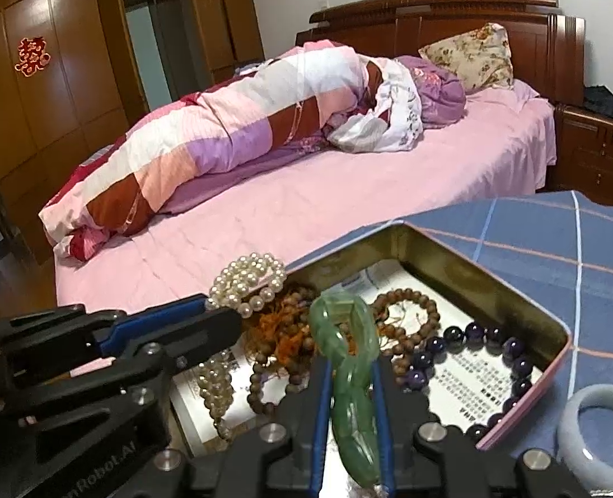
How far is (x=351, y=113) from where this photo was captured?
100.0 centimetres

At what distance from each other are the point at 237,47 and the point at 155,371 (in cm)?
323.6

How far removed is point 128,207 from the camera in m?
0.785

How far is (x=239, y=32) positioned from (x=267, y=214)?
274.4 cm

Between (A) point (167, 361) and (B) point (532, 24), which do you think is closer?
(A) point (167, 361)

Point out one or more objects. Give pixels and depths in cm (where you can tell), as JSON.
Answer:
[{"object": "pearls", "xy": [249, 278], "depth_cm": 16.1}, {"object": "green jade bracelet", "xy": [350, 346]}, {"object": "dark purple bead bracelet", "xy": [492, 340]}, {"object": "tin", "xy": [469, 293], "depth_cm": 20.2}, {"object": "pale jade bangle", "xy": [610, 438]}, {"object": "orange tassel", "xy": [277, 332], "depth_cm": 19.8}]

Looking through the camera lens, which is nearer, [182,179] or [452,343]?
[452,343]

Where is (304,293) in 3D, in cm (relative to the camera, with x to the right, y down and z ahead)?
(-0.1, 2.8, 21.7)

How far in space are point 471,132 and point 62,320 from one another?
3.730 ft

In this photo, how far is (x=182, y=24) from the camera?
2.395m

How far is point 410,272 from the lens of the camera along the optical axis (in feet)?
0.825

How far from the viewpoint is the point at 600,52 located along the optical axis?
1.049 metres

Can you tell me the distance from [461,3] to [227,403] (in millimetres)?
2079

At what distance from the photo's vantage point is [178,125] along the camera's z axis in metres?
0.846

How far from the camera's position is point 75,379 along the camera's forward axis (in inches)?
3.25

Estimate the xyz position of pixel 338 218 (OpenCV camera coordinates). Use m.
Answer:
(0.061, -0.058, 0.652)

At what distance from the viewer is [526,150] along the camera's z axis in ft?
3.142

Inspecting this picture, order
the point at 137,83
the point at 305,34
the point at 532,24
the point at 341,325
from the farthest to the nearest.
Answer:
the point at 305,34 > the point at 137,83 > the point at 532,24 > the point at 341,325
